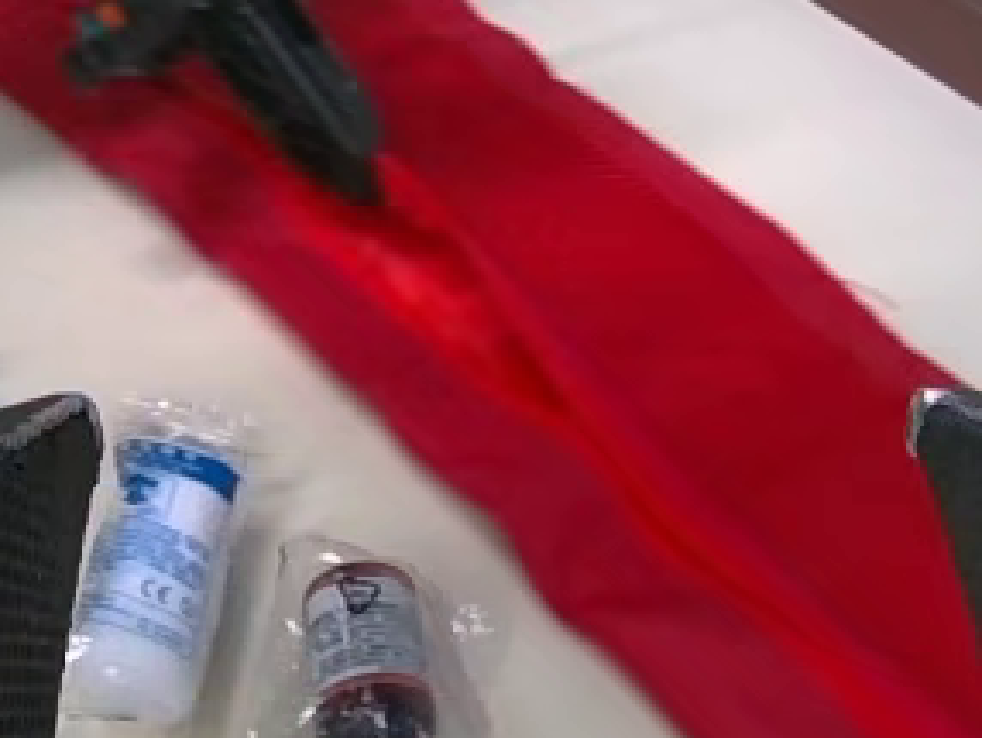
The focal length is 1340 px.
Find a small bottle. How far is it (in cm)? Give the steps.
Position in the image: (369, 681)
Endpoints: (312, 711), (435, 699)
Size in the image = √((435 − 312)² + (711 − 699)²) = 124 px
Actual size ≈ 2.7 cm
Depth = focal length × actual size / size in the image = 1340 × 2.7 / 124 = 29.2 cm
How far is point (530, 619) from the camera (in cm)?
33.2
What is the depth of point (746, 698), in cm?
31.3
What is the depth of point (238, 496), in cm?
34.7
